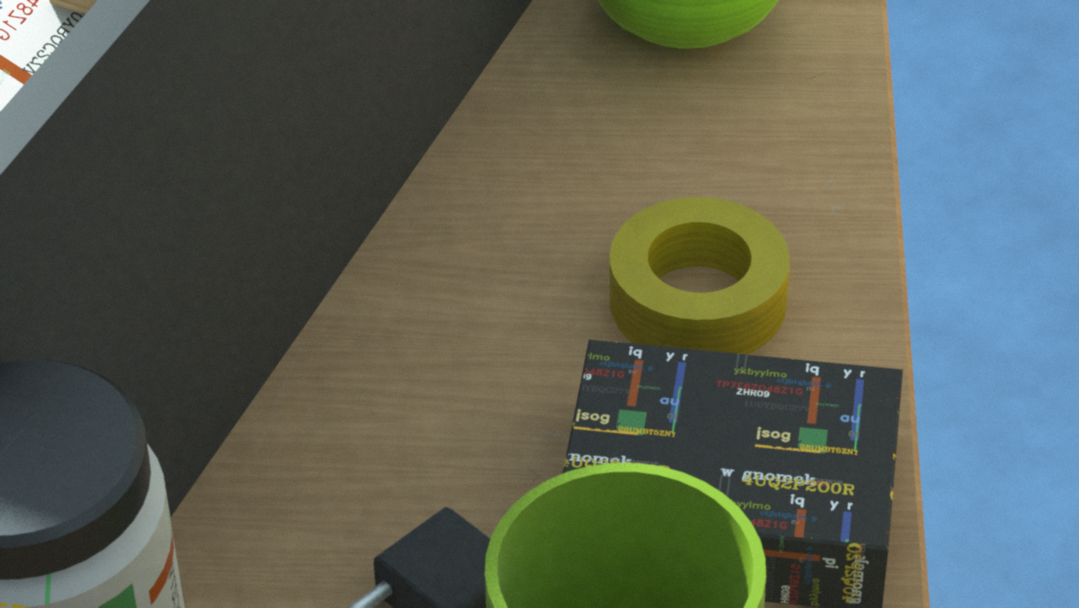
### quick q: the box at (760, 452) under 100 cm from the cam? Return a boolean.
true

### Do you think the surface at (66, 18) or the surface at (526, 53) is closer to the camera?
surface at (66, 18)

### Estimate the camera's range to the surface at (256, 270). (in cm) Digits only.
82.5

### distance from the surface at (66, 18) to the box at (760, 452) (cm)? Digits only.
24.0

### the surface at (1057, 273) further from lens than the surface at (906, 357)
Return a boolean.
true

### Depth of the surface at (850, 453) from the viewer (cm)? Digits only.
79.1

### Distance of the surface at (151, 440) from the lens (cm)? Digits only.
78.9

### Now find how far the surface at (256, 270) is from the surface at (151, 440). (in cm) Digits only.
6.6

